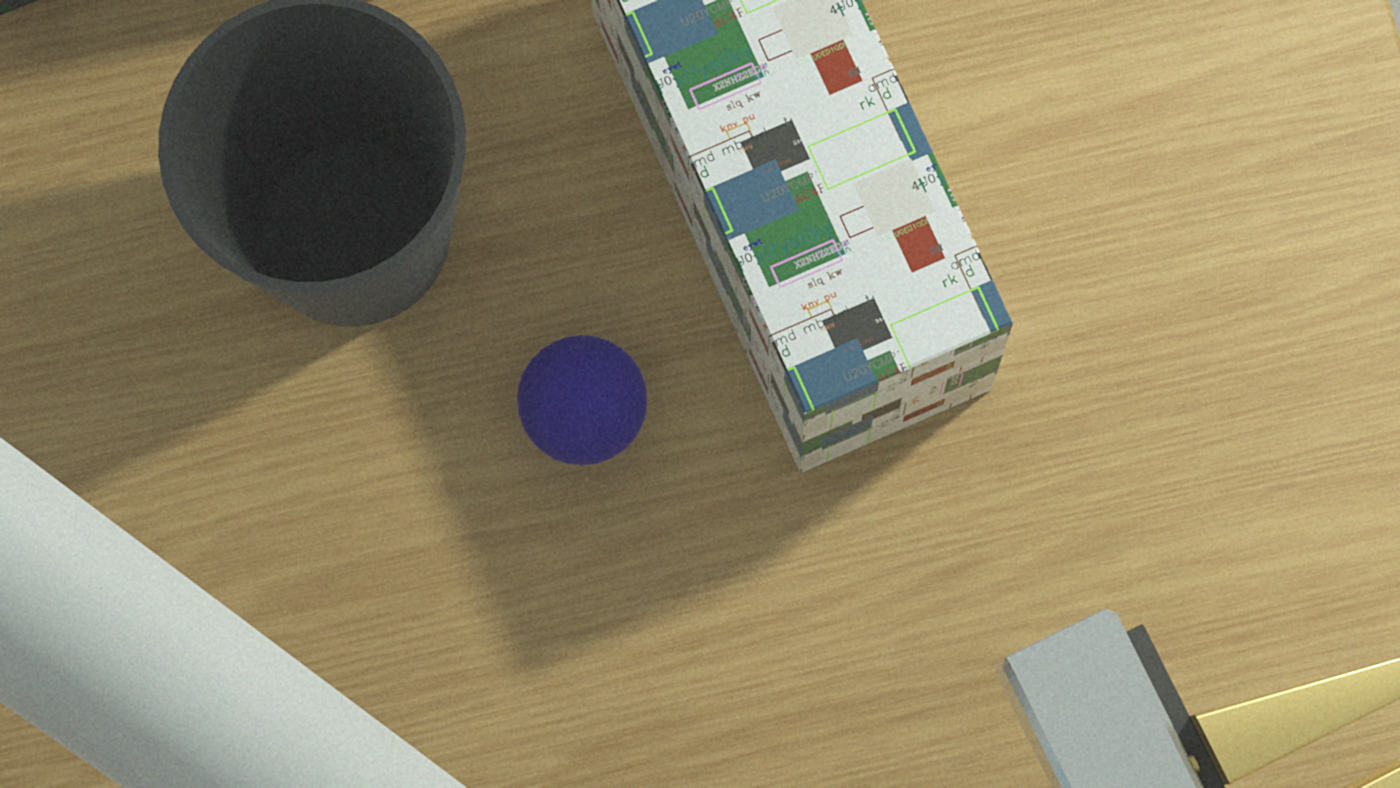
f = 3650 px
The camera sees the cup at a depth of 1146 mm.
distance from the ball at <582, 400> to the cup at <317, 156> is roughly 126 mm
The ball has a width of 39 mm.
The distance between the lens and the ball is 1094 mm.
